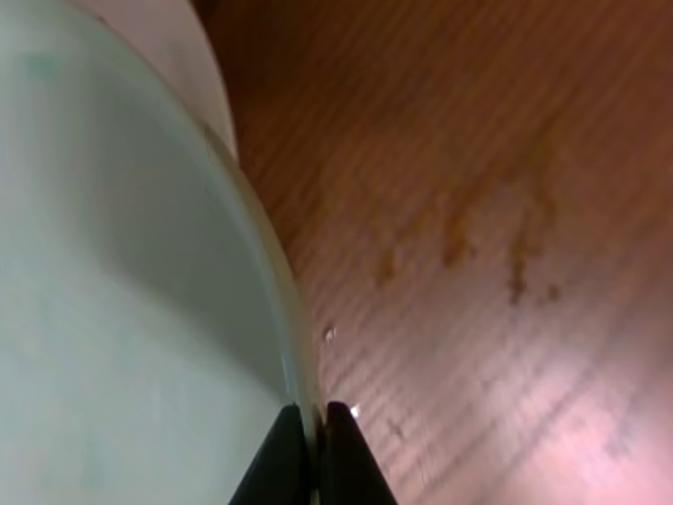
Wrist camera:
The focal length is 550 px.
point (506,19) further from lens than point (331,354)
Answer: No
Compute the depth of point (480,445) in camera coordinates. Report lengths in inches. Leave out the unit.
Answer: 7.0
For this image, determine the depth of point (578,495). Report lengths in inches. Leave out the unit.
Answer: 7.1
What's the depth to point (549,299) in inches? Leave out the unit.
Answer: 6.5
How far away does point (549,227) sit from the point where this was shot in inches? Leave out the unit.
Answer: 6.3
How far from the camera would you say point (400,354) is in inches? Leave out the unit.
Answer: 6.8
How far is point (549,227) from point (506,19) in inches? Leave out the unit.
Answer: 2.3
